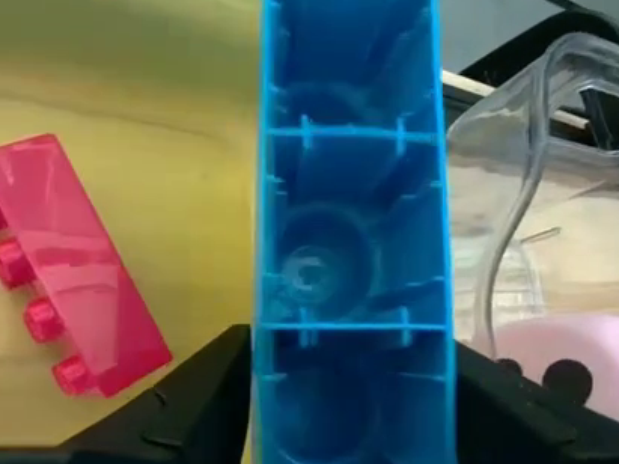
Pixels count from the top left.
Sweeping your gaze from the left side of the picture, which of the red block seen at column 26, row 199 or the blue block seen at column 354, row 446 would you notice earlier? The red block.
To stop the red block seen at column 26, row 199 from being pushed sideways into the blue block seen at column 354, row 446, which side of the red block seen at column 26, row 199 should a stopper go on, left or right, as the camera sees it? Right.
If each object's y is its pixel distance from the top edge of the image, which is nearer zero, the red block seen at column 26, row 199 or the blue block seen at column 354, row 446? The red block.
